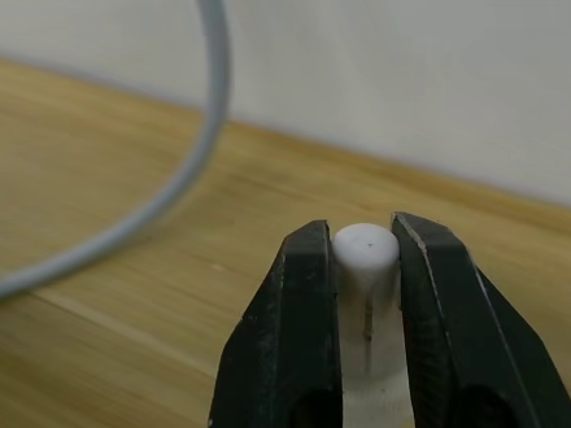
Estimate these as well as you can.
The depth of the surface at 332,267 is eight centimetres.
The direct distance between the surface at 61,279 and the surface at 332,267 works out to thirteen centimetres.
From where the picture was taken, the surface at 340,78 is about seventeen centimetres away.
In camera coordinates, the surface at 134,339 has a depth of sixteen centimetres.
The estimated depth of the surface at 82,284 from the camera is seventeen centimetres.
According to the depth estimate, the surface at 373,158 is nineteen centimetres from the camera.
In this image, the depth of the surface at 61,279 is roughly eighteen centimetres.
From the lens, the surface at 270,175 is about nineteen centimetres away.
